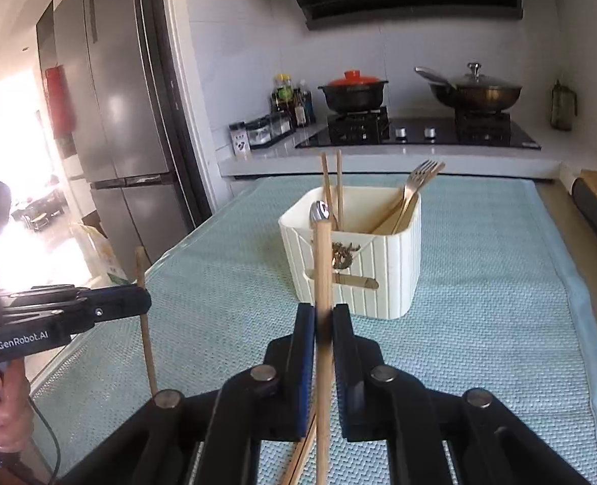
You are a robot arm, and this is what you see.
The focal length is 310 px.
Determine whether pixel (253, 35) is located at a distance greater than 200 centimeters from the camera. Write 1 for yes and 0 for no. 0
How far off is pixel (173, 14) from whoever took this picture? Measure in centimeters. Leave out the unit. 69.4
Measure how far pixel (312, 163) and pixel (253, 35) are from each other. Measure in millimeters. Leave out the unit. 692
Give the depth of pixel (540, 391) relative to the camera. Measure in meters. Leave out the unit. 0.219
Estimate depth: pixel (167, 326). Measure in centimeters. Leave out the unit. 43.4
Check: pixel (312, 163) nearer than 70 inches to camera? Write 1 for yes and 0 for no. 1
